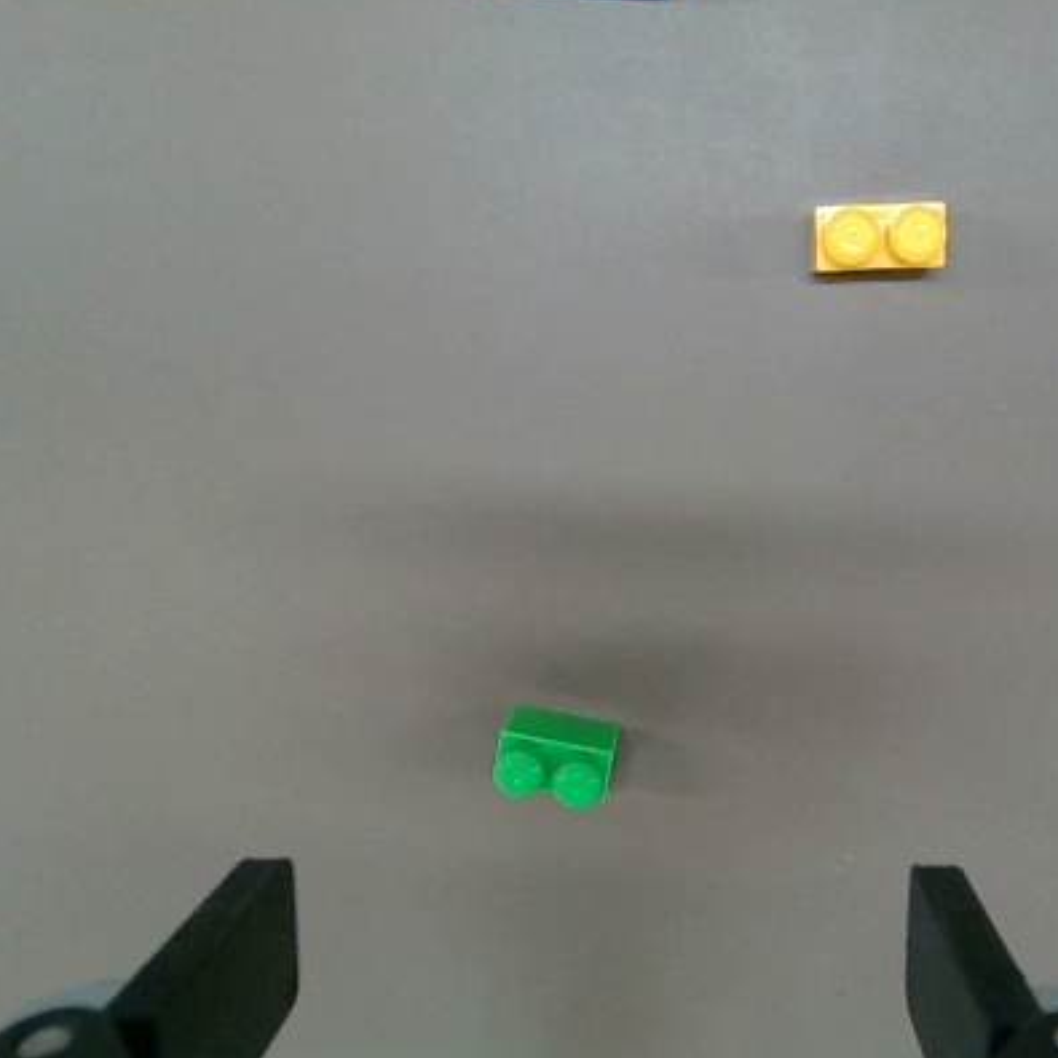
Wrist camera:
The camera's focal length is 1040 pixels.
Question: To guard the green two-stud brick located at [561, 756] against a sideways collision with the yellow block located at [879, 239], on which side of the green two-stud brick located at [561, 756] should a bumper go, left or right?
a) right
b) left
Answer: a

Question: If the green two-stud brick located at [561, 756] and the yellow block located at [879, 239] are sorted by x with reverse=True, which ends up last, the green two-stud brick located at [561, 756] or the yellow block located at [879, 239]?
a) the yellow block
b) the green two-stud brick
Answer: b

